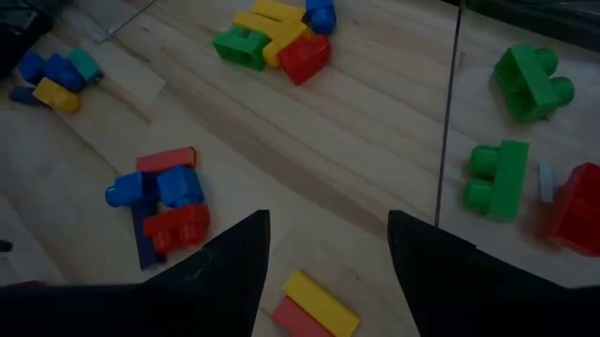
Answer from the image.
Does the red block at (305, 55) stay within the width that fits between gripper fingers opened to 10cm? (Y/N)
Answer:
Y
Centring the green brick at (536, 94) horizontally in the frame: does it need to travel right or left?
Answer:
left
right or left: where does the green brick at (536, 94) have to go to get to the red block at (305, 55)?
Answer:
left
